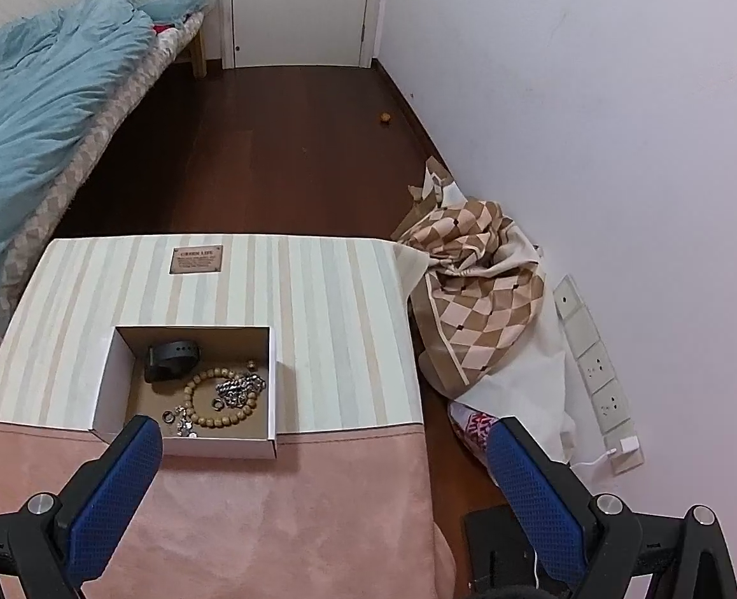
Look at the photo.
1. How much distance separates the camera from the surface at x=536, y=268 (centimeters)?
79.6 cm
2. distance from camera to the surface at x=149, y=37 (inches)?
38.8 in
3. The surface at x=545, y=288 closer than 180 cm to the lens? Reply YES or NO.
YES
